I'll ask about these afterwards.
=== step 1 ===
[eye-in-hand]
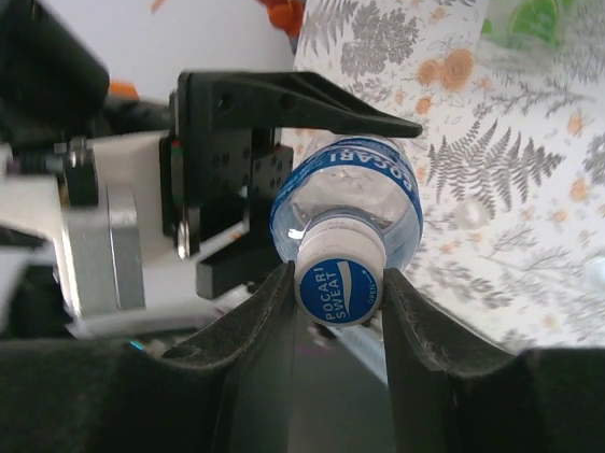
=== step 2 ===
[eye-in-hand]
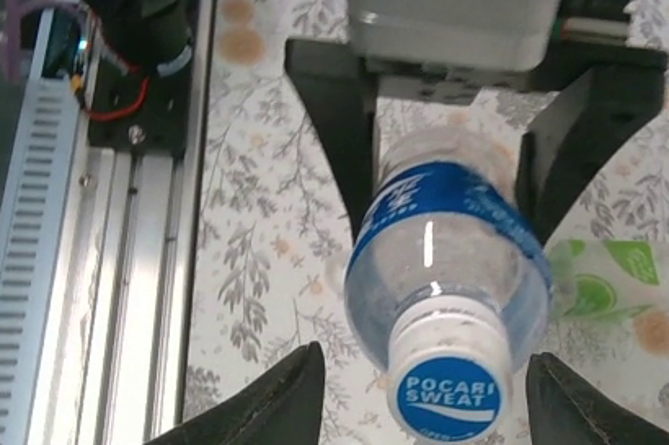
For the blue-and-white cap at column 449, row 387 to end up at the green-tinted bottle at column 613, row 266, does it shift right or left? right
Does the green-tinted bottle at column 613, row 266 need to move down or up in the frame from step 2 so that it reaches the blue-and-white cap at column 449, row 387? down
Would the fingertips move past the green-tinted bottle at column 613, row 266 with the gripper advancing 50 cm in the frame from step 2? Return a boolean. true
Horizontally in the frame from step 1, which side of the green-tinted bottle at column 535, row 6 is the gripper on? left
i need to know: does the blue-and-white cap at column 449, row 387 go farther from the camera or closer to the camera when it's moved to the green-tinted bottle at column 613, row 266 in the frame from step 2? farther
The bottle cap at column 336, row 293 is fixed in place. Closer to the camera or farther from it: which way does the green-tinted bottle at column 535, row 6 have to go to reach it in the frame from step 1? closer
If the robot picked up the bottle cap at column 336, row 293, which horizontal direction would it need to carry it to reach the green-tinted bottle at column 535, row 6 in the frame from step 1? right
